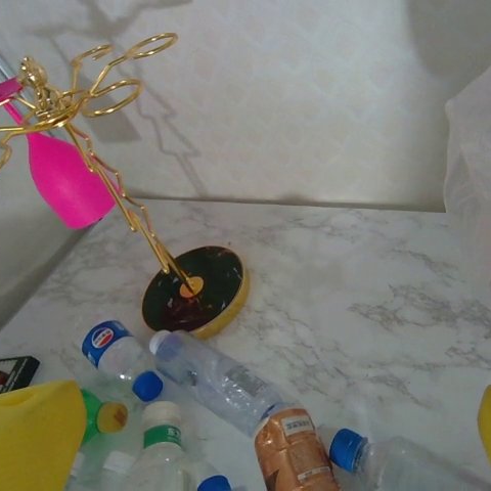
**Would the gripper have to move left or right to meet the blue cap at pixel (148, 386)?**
Left.

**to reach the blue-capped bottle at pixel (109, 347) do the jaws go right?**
No.

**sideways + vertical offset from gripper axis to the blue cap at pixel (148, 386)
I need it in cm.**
Left 15.0 centimeters, then down 25.5 centimeters.

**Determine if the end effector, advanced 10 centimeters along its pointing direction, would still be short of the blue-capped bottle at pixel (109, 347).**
Yes.

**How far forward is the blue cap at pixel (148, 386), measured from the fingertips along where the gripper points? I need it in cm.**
Approximately 27.3 centimeters.

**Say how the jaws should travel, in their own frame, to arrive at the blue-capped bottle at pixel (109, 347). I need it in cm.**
Left 20.3 centimeters, then down 23.1 centimeters, then forward 30.9 centimeters.

